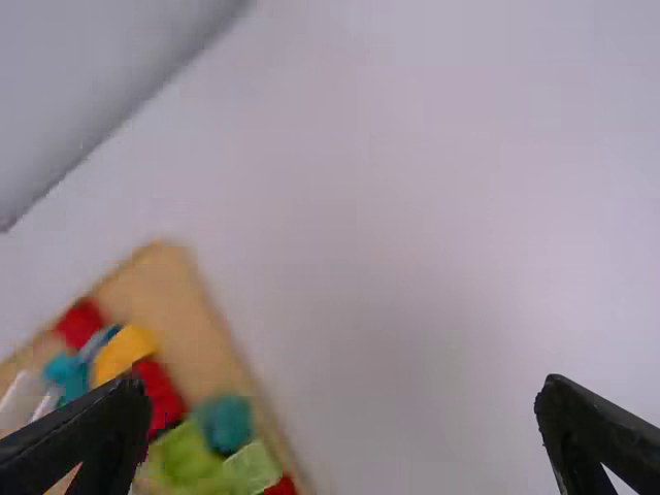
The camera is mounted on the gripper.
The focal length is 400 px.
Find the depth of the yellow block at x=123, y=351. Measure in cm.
About 33.9cm.
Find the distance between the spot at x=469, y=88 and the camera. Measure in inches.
About 11.3in.
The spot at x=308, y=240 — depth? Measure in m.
About 0.315m.
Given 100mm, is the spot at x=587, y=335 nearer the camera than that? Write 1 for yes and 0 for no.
0
